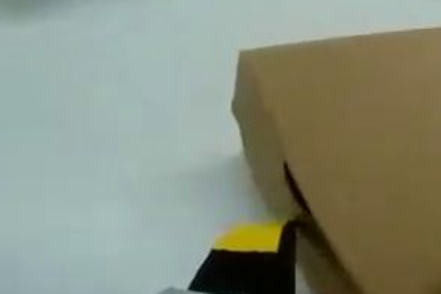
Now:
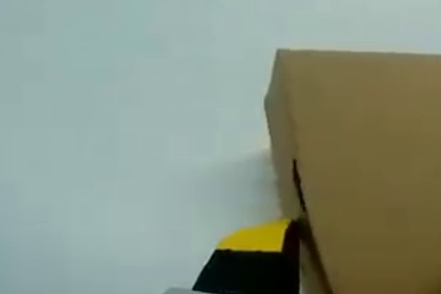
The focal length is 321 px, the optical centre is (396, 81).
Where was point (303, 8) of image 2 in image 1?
[192, 62]
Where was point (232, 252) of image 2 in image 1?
on the gripper
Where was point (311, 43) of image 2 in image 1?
[187, 123]
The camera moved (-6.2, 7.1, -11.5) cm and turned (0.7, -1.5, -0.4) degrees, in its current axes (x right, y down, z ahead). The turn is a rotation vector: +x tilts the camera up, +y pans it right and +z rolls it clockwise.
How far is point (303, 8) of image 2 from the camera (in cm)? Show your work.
Match in image 1: (192, 62)
Lens distortion: too large to triangulate
Depth by eye ≈ 35.6 cm
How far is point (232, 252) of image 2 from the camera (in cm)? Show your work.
Match in image 1: it moves with the camera, so can't triangulate
Depth by eye ≈ 8.0 cm
